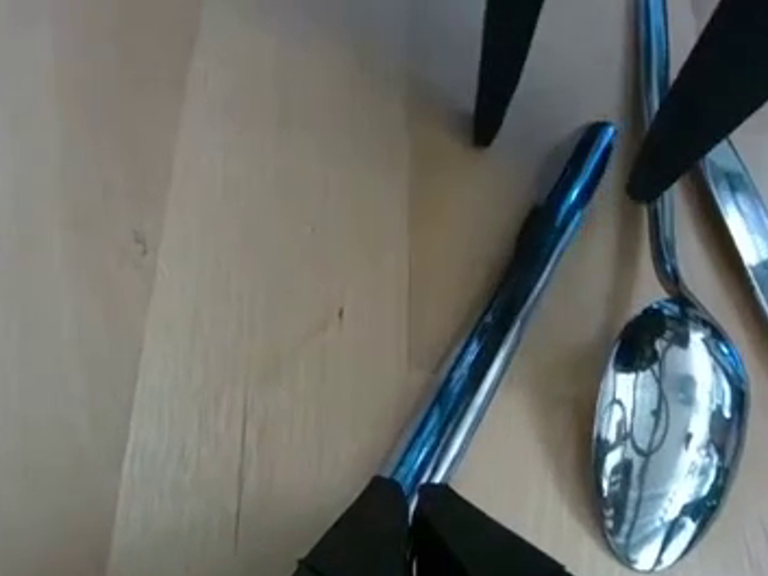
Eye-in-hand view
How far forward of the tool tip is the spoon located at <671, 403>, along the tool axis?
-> 0.7 inches
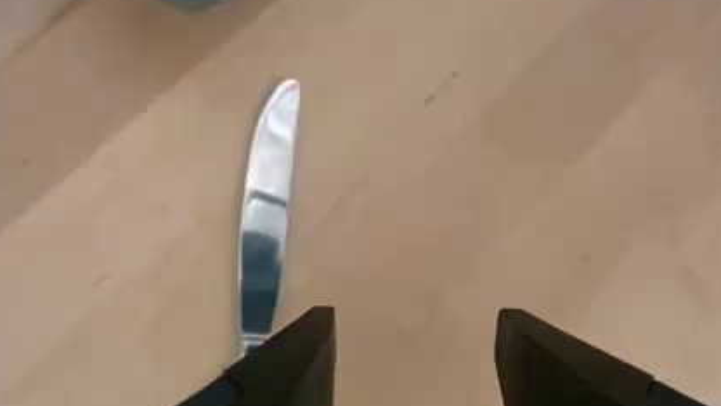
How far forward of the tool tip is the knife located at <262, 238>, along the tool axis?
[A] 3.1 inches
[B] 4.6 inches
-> B
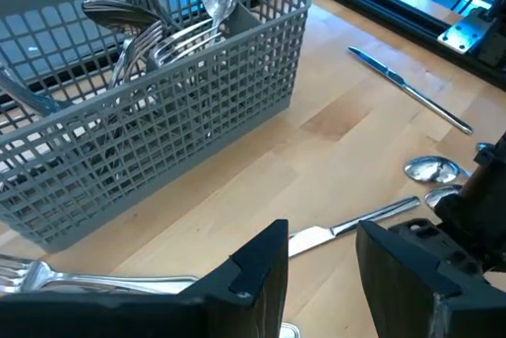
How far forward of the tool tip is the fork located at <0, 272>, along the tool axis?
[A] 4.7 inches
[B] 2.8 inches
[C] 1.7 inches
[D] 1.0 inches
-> A
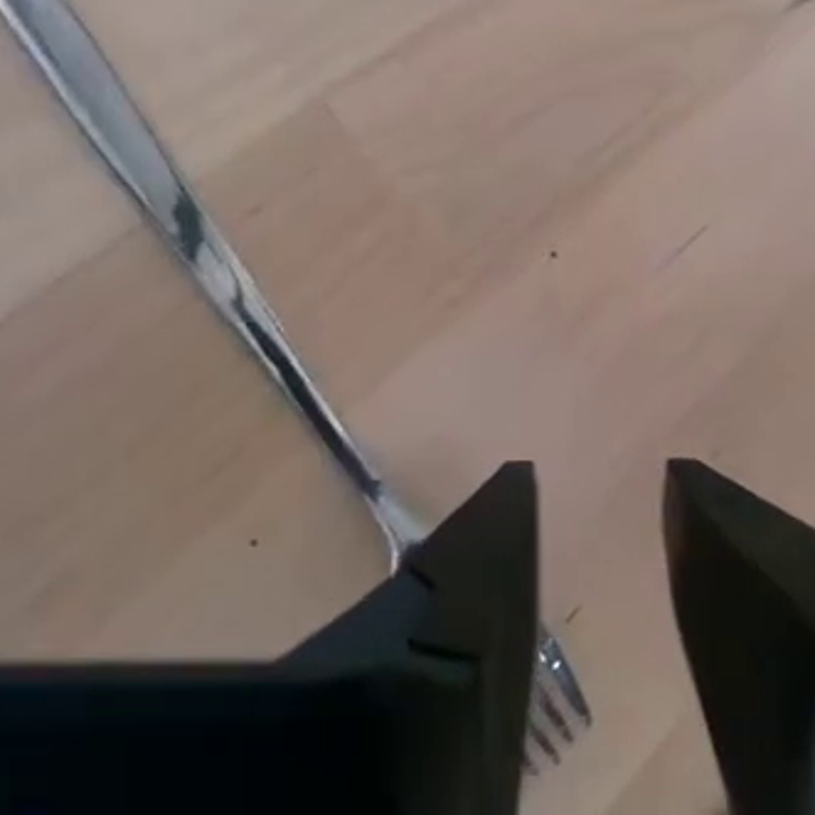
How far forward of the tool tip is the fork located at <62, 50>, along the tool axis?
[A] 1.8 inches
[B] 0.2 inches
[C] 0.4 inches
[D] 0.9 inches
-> A
